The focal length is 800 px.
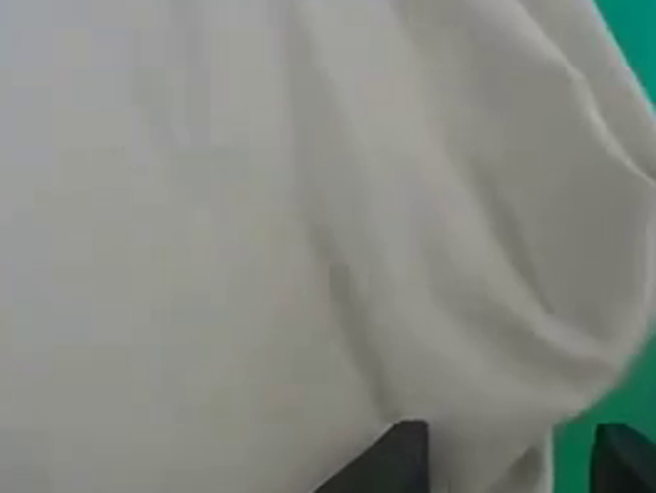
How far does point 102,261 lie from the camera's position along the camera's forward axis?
0.154 m

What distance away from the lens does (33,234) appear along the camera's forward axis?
0.156 meters

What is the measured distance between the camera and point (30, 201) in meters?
0.159

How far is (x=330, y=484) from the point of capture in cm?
8.3

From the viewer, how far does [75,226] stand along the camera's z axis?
0.156 meters
